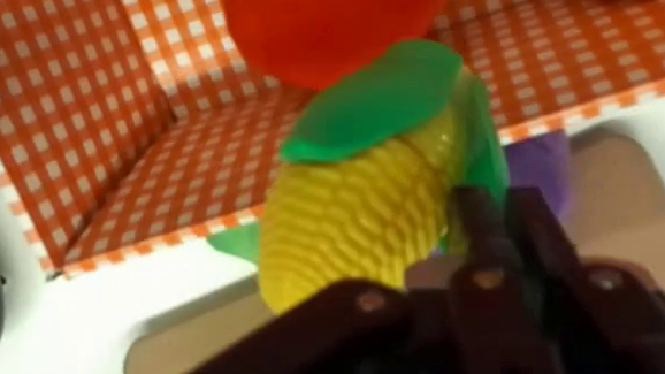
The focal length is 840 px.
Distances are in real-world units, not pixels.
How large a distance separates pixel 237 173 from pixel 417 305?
17.2 centimetres

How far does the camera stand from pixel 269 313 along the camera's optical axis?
0.385 meters

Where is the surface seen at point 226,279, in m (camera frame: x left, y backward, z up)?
(0.049, -0.397, -0.043)

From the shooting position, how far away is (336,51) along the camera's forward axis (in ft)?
0.898

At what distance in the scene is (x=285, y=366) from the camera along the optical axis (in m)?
0.107

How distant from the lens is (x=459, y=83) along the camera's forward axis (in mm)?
190

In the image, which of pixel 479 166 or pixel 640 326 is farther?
pixel 479 166

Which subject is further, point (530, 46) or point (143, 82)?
point (143, 82)

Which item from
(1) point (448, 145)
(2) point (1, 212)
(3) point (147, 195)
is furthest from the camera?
(2) point (1, 212)

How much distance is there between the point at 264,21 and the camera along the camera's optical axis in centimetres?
27.2

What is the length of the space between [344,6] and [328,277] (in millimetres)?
129

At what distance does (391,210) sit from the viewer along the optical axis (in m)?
0.165

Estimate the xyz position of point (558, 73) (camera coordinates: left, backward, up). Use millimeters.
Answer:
(-68, -252, 34)

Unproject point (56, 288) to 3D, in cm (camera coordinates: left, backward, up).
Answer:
(13.2, -41.0, -4.8)

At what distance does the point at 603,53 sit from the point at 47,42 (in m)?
0.188

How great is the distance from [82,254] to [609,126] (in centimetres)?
21.2

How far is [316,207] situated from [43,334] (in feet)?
0.973

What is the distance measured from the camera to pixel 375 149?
17.2cm

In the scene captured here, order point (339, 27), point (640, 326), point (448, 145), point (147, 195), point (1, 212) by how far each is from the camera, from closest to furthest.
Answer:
point (640, 326) < point (448, 145) < point (339, 27) < point (147, 195) < point (1, 212)

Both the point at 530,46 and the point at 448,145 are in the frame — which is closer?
the point at 448,145

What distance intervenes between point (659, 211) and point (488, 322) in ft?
0.735

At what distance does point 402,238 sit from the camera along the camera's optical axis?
0.165m

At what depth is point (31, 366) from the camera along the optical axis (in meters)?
0.430
